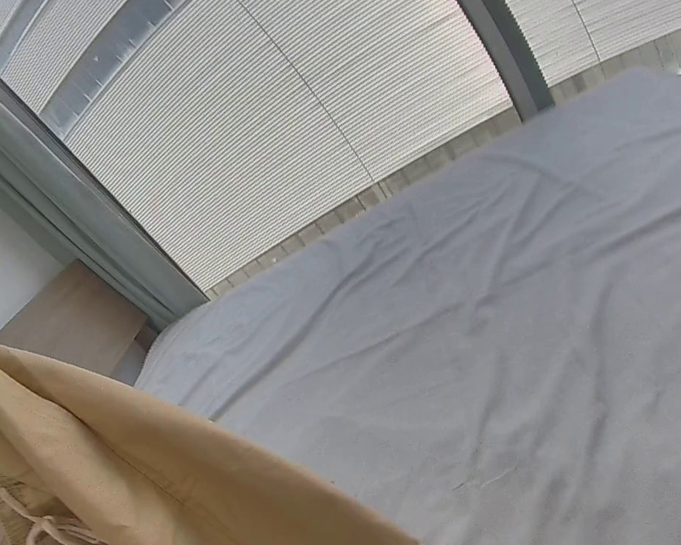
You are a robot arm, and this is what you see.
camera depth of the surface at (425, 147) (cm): 130.8
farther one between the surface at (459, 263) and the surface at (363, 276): surface at (363, 276)
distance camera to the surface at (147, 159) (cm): 128.9
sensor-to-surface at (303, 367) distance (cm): 72.8
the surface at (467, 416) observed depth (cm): 45.5
